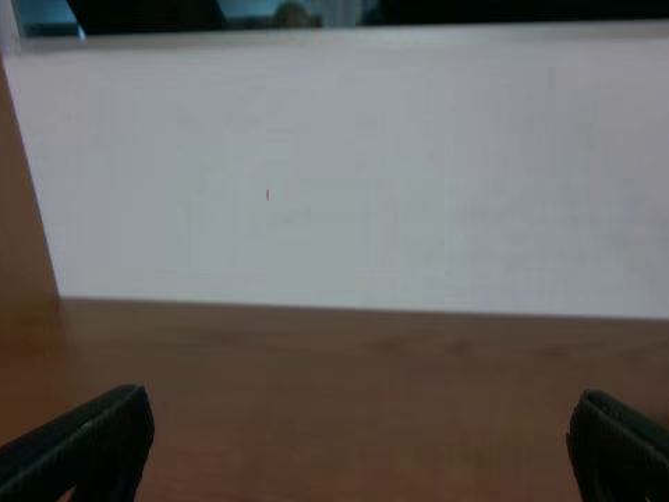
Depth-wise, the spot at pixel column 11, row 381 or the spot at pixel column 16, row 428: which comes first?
the spot at pixel column 16, row 428
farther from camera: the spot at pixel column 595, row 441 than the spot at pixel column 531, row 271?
no
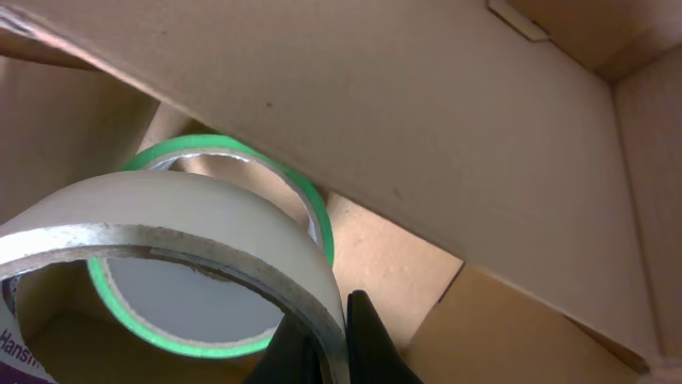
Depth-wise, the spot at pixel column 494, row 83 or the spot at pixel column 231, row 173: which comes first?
the spot at pixel column 494, row 83
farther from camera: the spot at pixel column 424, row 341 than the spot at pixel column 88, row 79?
yes
